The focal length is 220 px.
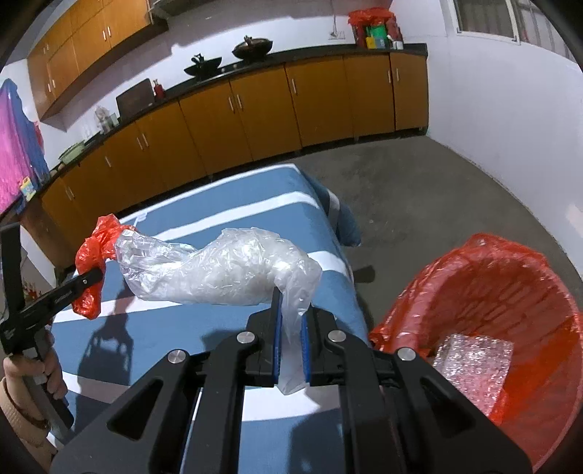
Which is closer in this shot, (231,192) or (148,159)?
(231,192)

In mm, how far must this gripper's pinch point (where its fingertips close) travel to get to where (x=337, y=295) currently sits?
87

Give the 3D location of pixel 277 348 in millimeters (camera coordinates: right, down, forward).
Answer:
(-5, 41, 76)

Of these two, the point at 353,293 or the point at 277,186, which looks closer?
the point at 353,293

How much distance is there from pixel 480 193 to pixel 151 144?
2.200m

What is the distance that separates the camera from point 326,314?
0.097m

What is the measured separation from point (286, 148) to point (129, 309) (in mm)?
1537

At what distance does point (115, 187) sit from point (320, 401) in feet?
6.823

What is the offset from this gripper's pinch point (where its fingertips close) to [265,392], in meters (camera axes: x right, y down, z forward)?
(-0.021, 0.086, 0.017)

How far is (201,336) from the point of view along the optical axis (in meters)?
0.194

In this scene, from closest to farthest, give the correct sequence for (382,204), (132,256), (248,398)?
(132,256)
(248,398)
(382,204)

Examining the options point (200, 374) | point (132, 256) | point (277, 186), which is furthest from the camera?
point (277, 186)

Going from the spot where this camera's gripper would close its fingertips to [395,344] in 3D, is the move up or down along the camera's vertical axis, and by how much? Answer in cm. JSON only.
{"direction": "down", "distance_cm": 4.9}

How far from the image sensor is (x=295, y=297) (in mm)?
107

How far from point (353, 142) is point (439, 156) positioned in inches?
27.43

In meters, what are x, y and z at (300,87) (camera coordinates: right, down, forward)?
(0.059, -0.999, 1.267)

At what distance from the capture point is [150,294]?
0.122 meters

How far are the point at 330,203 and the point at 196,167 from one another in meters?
1.348

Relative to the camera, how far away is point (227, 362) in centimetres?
6.3

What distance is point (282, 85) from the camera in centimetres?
124.5

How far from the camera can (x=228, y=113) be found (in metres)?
1.312

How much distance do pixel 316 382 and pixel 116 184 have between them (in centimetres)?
206.8

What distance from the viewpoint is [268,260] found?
118 mm

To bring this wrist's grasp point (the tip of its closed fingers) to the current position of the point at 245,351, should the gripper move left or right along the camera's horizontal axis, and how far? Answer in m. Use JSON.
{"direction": "left", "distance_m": 0.017}

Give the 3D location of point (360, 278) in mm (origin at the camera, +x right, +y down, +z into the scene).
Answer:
(254, 151, 785)

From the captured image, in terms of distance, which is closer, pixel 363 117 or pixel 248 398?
pixel 248 398

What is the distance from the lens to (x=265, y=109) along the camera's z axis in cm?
134.2
